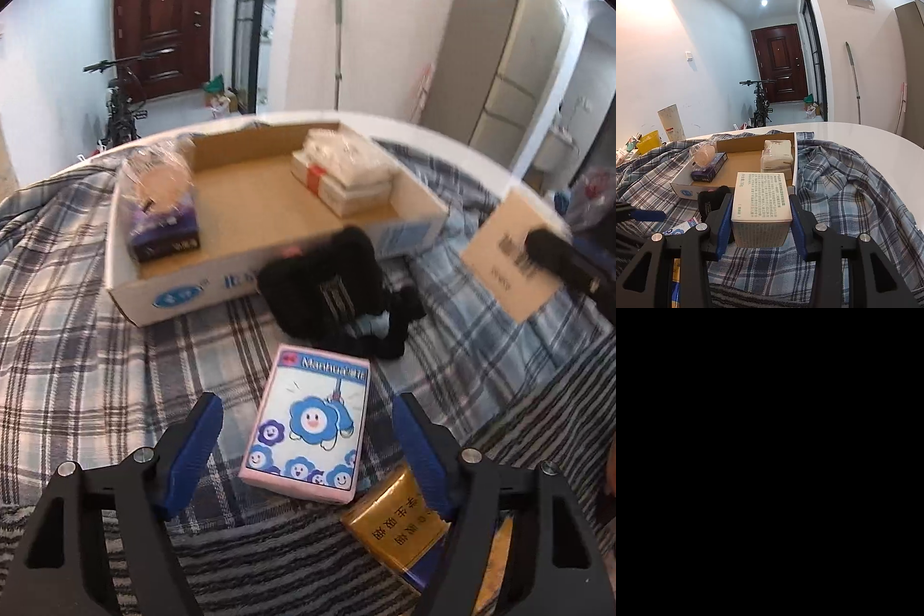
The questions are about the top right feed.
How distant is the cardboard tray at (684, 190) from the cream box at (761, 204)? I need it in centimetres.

approximately 21.8 centimetres

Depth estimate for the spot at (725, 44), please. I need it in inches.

approximately 70.6 inches

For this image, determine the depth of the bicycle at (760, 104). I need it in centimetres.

approximately 249.8 centimetres

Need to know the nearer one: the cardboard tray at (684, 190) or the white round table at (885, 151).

the cardboard tray

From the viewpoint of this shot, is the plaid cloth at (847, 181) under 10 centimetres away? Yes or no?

no

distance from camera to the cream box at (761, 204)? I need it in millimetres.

approximately 105 millimetres

